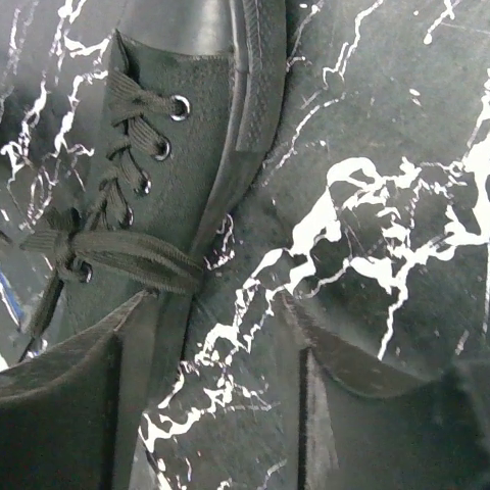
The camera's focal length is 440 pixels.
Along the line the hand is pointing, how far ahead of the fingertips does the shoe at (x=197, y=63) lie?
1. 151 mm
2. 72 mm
2

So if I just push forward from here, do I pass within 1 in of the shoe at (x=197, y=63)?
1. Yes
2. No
2

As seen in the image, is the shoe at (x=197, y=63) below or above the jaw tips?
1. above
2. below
1

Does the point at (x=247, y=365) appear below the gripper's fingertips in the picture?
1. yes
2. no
1

